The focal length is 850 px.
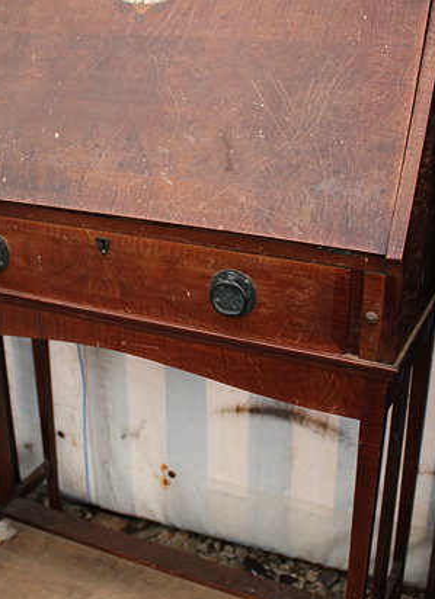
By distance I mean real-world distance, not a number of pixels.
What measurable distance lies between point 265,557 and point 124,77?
1.49 m

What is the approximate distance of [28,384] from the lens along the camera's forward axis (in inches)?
103

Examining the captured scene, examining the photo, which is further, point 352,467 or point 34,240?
point 352,467

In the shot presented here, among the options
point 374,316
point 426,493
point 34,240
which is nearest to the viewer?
point 374,316

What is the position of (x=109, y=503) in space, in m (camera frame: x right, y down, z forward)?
(-0.34, 0.64, 2.63)

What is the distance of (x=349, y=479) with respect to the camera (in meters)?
2.25

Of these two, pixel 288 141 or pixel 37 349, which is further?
pixel 37 349

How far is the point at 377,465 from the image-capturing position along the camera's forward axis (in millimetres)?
1477

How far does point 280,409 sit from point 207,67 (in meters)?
1.05

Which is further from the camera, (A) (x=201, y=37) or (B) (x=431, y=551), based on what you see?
(B) (x=431, y=551)

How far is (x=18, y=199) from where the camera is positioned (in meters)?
1.55

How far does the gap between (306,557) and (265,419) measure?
0.44 metres

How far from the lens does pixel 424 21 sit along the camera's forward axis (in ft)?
4.46

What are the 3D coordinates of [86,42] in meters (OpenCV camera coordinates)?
(-0.24, -0.47, 1.58)

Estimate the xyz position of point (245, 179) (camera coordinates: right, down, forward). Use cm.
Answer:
(4, -20, 140)

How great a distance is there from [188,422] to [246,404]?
20 centimetres

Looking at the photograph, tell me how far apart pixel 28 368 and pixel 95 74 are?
49.3 inches

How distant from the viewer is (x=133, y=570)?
2.38 m

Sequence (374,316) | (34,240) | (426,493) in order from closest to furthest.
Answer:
1. (374,316)
2. (34,240)
3. (426,493)

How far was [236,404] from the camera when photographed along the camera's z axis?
91.0 inches

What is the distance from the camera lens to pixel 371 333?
1.35 m

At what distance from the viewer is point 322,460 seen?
89.1 inches

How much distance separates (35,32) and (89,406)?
48.4 inches
